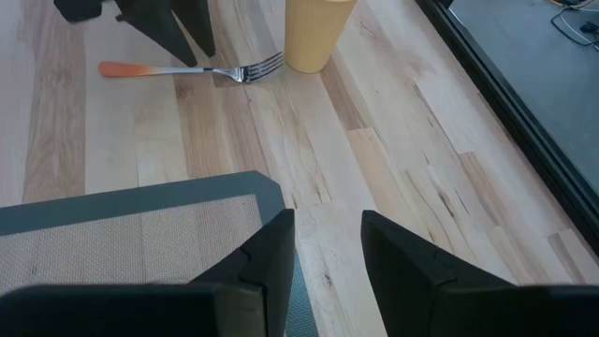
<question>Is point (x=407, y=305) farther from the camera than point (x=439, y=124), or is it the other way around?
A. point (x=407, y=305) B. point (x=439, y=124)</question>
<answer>B</answer>
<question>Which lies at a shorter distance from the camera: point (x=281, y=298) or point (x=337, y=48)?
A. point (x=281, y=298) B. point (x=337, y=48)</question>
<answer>A</answer>
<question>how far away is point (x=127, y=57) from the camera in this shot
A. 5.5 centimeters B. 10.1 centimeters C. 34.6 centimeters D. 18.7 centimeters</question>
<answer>C</answer>
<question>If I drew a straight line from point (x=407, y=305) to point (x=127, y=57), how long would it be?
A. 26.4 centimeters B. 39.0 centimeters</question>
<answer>B</answer>
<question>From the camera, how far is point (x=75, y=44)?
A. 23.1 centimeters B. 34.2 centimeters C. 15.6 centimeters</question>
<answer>B</answer>
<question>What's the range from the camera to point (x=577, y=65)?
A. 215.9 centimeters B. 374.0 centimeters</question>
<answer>A</answer>
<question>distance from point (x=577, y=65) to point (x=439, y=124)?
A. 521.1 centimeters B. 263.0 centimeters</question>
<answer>B</answer>
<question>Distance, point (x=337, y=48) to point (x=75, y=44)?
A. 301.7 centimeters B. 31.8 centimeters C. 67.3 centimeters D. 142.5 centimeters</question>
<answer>B</answer>
